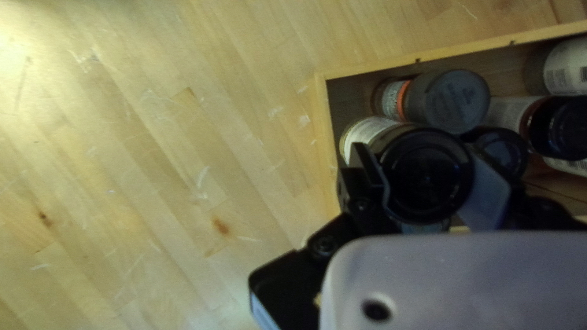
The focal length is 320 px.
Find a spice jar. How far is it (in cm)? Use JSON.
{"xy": [547, 118], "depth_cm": 21.6}
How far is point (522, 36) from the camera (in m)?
0.219
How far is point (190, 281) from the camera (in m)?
0.341
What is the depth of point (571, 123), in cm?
21.2
